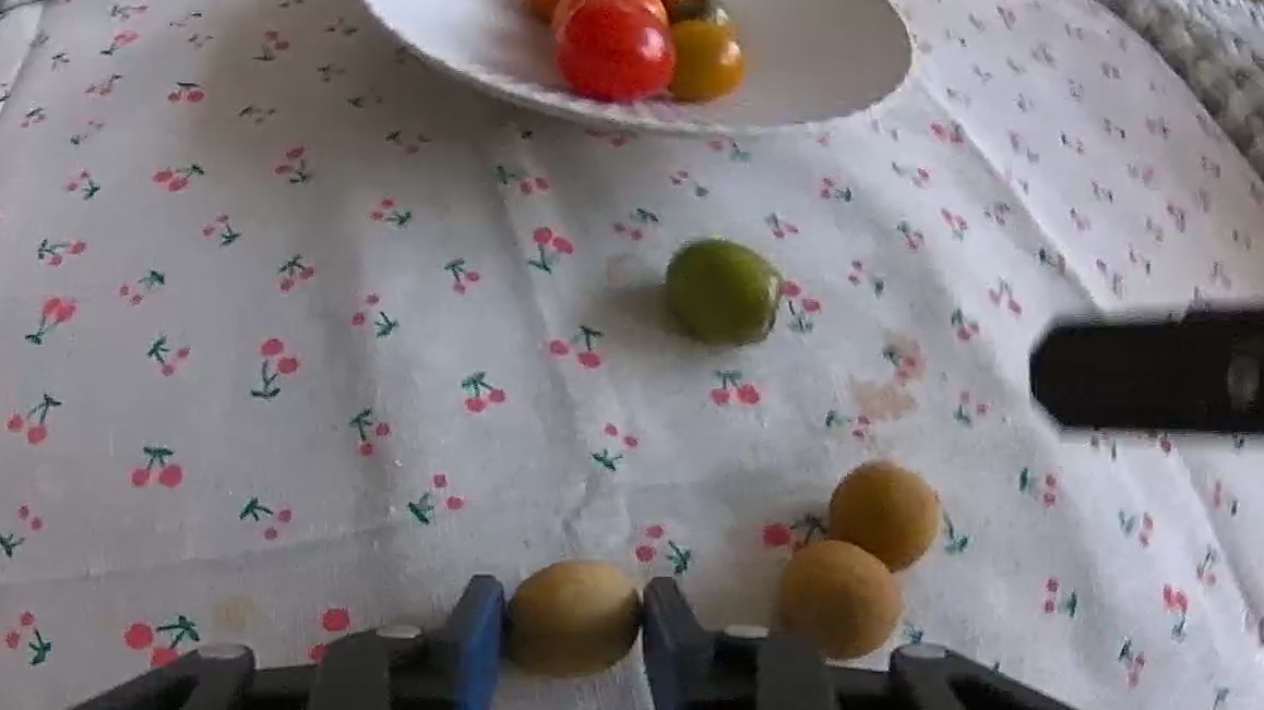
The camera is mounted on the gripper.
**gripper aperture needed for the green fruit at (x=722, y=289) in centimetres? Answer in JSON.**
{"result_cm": 3.1}

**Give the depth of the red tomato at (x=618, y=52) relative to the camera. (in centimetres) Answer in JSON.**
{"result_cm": 22.9}

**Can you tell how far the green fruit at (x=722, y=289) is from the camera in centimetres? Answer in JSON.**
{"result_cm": 21.2}

